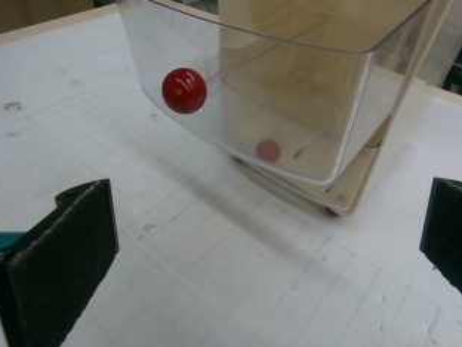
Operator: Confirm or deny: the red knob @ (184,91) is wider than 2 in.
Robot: no
